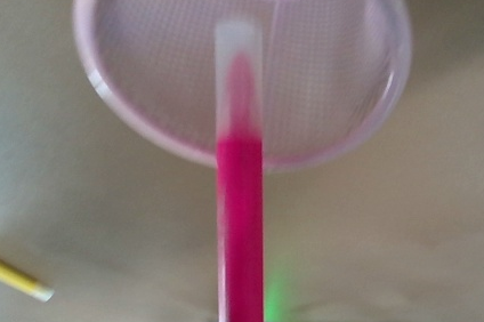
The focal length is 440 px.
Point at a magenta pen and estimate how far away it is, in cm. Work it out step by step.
Pixel: (239, 246)
Endpoints: (217, 220), (263, 220)
Size in the image = 263 - 217 = 46 px
Actual size ~ 1.5 cm
Distance from the camera = focal length * actual size / size in the image = 440 * 1.5 / 46 = 14.3 cm
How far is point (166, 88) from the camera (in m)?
0.16
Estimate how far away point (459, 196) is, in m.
0.33
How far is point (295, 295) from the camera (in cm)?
55.8
